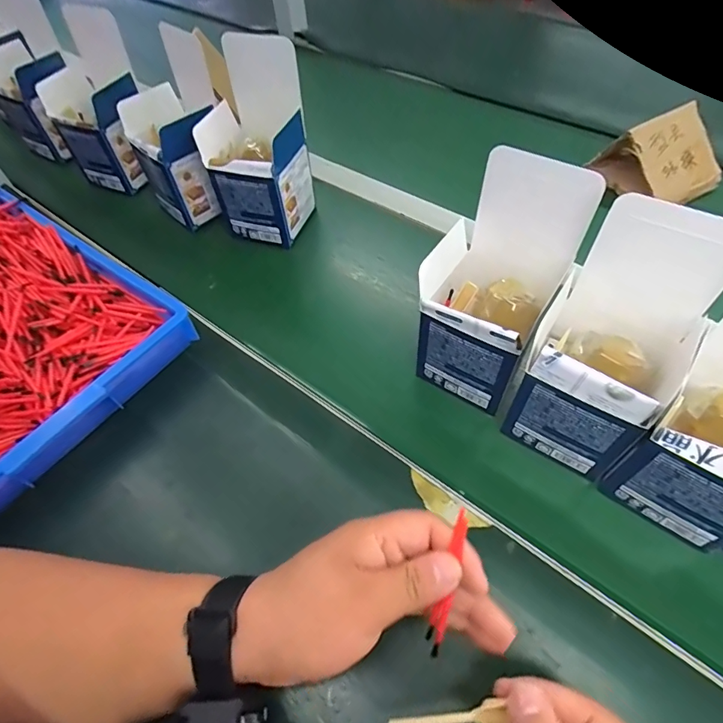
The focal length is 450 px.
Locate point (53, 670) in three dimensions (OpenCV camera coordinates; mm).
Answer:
(-165, 165, 243)

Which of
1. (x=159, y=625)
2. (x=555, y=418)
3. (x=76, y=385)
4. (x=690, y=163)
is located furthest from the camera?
(x=690, y=163)

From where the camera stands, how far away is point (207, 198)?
0.556 metres

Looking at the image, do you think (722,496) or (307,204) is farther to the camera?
(307,204)

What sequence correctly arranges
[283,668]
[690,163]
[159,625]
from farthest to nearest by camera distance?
[690,163] → [159,625] → [283,668]

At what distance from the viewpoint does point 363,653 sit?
9.80 inches

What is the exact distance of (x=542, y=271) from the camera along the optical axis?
1.120 ft

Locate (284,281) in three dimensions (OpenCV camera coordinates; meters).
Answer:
(-0.099, -0.103, 0.585)

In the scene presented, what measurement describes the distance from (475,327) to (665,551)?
0.747ft

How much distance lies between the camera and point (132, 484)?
0.376m

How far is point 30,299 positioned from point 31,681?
1.135 feet

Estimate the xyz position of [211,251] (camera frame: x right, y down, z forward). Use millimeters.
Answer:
(-192, -140, 580)

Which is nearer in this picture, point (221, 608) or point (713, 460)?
point (221, 608)

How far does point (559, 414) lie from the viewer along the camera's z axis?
12.79 inches

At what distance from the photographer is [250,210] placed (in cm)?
51.0

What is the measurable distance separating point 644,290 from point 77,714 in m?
0.426

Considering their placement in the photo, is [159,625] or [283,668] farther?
[159,625]

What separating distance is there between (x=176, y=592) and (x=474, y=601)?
177 mm

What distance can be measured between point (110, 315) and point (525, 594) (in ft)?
1.411

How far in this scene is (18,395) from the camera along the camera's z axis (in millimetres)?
394

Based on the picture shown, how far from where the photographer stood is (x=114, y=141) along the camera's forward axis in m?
0.593

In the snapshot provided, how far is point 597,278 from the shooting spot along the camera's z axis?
0.328m

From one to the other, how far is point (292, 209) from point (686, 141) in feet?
1.492
